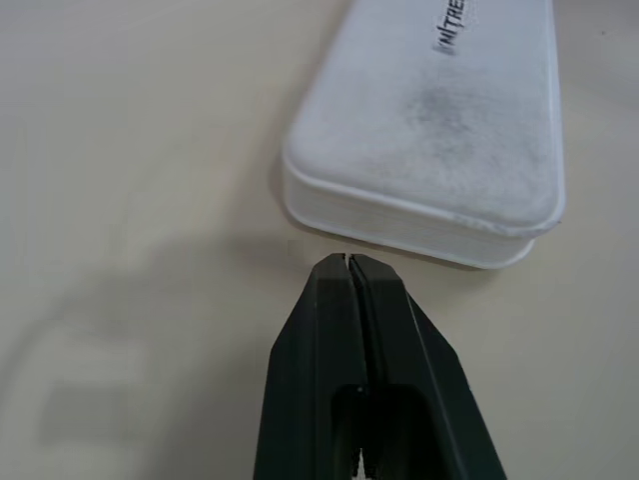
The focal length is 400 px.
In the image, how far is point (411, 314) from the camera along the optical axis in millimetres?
67

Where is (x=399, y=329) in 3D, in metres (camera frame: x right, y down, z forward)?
(0.013, 0.014, 0.064)

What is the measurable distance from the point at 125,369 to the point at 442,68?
5.28 inches

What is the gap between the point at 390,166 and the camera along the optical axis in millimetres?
108

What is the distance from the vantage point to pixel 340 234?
0.130 meters

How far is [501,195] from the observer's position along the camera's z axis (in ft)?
0.345

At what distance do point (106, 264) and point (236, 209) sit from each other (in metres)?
0.045

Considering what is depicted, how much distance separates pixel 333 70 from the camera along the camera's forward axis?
0.409ft

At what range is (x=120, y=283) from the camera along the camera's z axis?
124 mm

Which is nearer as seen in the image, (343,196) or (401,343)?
(401,343)

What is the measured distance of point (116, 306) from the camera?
0.396 feet

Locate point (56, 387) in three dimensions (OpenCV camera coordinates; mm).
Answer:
(-75, 42, 111)

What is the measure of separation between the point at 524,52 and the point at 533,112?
29mm

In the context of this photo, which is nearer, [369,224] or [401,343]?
[401,343]

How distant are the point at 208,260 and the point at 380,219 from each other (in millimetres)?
57

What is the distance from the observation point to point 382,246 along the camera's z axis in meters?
0.139

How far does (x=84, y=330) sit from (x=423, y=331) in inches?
4.07

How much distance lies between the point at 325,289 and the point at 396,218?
4.8cm

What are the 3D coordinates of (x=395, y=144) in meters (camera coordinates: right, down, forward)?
(0.022, -0.027, 0.111)

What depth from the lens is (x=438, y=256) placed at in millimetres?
127
